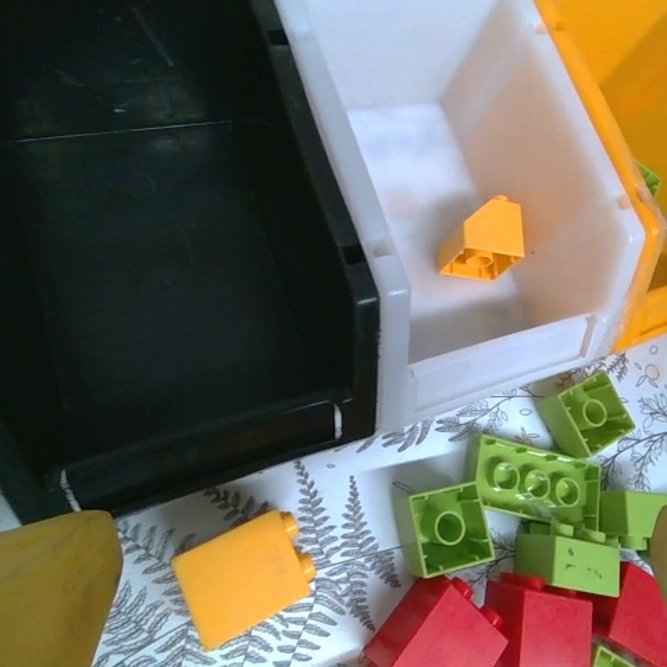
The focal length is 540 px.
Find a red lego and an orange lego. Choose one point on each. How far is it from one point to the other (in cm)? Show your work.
Red lego: at (435, 626), depth ≈ 19.6 cm
Orange lego: at (243, 575), depth ≈ 18.1 cm
Offset in the image plane ≈ 7.1 cm
Depth offset = 19.6 − 18.1 = 1.5 cm
Total distance = √(offset in the image plane² + depth offset²) = √(7.1² + 1.5²) = 7.3 cm
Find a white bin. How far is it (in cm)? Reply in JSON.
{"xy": [448, 107], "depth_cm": 30.4}
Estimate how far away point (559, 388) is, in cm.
27.8
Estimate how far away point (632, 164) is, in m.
0.228
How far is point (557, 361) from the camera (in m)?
0.244
